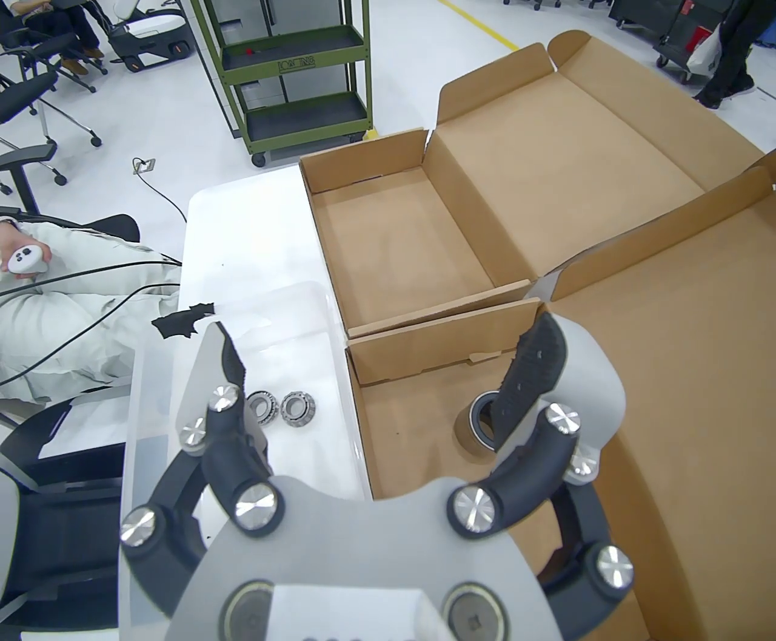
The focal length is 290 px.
How wide is the round metal bearing at x=297, y=408 from the gripper's point of view? -> about 3.8 cm
Estimate depth: the round metal bearing at x=297, y=408. -> about 32.5 cm
